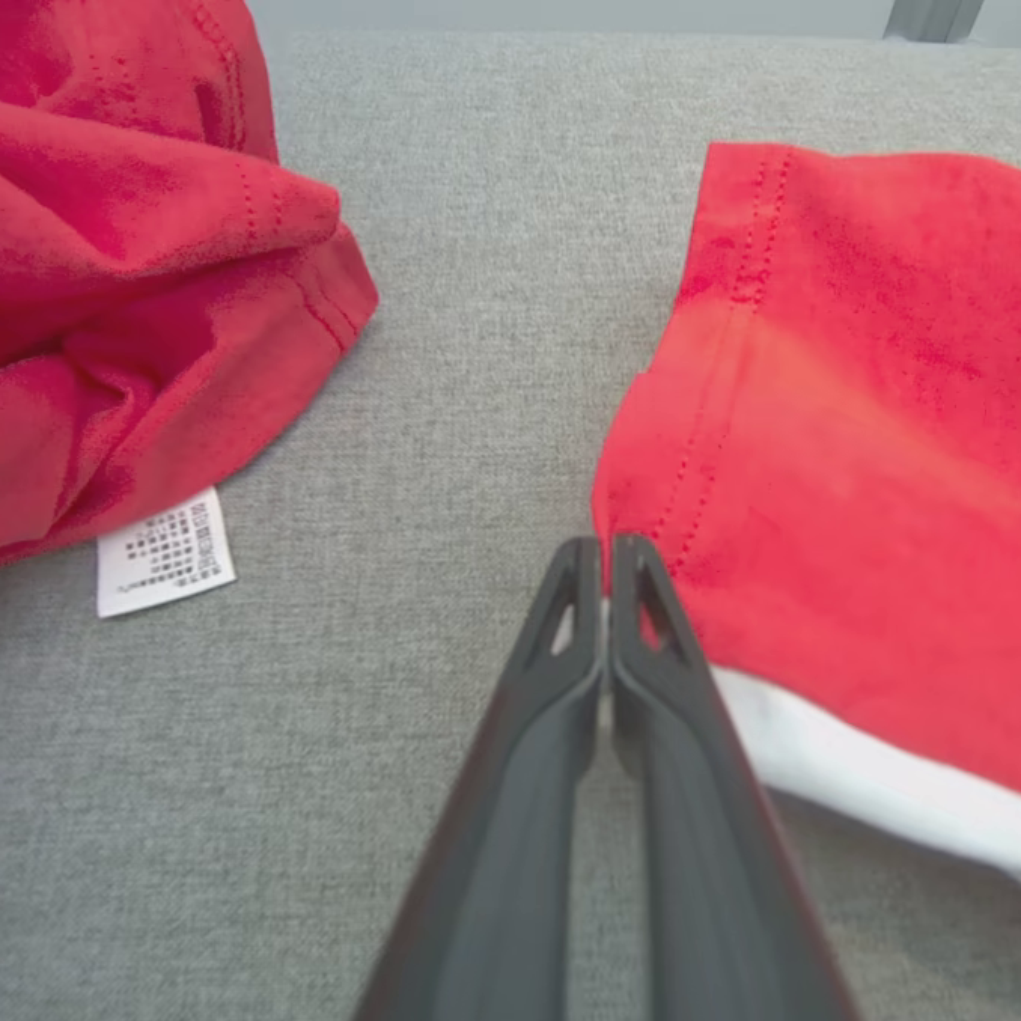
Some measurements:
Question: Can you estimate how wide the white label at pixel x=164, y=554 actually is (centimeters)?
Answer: Approximately 2.6cm

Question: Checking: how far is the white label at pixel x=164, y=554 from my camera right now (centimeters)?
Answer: Approximately 15.2cm

